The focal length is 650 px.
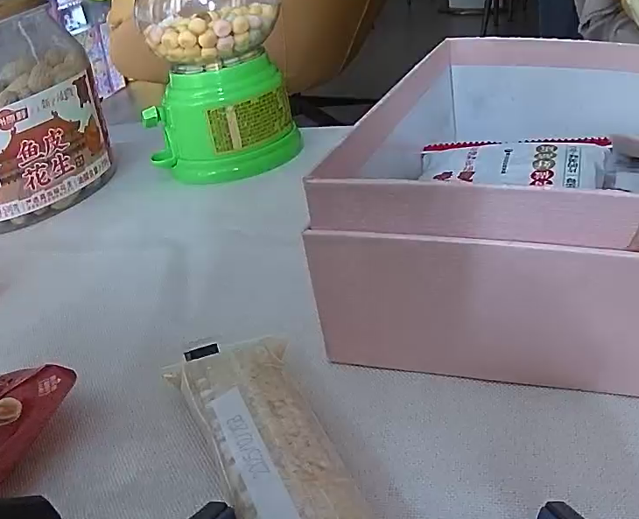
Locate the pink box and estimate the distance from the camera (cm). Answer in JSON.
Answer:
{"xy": [624, 329], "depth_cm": 16.7}

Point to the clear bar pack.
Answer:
[301, 498]

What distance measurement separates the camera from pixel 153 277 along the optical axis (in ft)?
0.948

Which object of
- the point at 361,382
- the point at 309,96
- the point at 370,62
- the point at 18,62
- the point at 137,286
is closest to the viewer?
the point at 361,382

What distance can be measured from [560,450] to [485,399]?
3.0cm

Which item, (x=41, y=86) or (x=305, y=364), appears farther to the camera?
(x=41, y=86)

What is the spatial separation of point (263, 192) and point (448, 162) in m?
0.116

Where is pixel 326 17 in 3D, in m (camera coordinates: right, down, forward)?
(0.006, -0.579, 1.481)

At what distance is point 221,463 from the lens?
16.1 cm

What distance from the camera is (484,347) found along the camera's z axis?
7.44 inches

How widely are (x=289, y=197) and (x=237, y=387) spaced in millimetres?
171

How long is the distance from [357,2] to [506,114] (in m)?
1.304

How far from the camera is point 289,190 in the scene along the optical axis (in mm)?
348

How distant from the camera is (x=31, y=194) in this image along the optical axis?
0.374m

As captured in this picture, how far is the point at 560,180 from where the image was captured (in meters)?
0.232

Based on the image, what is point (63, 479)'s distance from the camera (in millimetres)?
188

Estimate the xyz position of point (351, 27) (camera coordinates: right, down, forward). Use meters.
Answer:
(0.070, -0.591, 1.585)

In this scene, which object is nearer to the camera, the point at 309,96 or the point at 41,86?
the point at 41,86

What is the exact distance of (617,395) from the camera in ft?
0.590
